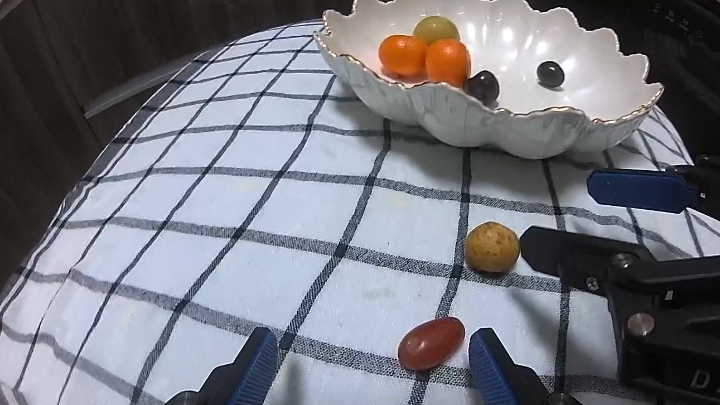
What is the depth of the green-yellow fruit near (431,30) relative to the red oblong fruit near (431,342), as seen from the camera: closer or farther?
[1] farther
[2] closer
Answer:
1
The white scalloped bowl near (604,98) stays where it is. Does the green-yellow fruit near (431,30) need to be moved left or right to reach it?
[1] left
[2] right
Answer:
2
Moving the white scalloped bowl near (604,98) horizontally to reach the red oblong fruit near (431,342): right or left?
[1] right
[2] left
Answer:
2
Fingers open to 0.8 cm. Is the red oblong fruit near (431,342) narrow enough for them?
[1] No
[2] Yes
Answer:
1
Hey, can you tell me whether the red oblong fruit near (431,342) is closer to the camera or farther from it than the white scalloped bowl near (604,98)?
[1] closer
[2] farther
Answer:
1
To bring the green-yellow fruit near (431,30) over to the white scalloped bowl near (604,98), does the robot need to move it down or up in the image?
[1] down
[2] up
Answer:
1
